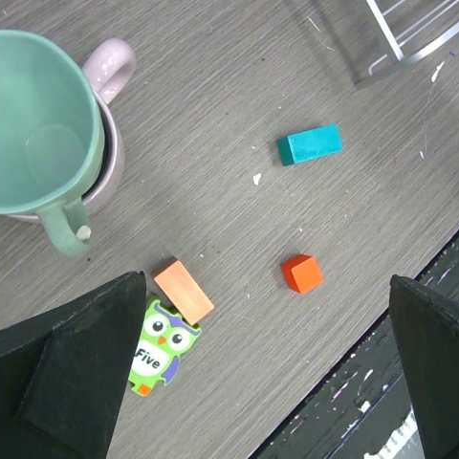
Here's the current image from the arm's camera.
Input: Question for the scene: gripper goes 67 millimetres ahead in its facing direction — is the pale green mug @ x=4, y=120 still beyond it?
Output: Yep
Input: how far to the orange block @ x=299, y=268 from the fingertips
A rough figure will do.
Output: approx 21 centimetres
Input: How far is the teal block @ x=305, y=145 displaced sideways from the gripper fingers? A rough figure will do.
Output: Something like 3 centimetres right.
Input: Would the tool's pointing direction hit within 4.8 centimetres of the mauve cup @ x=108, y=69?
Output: Nope
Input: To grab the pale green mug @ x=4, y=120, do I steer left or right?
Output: My answer: left.
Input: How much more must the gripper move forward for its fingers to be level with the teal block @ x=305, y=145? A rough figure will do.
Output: Estimated 20 centimetres.
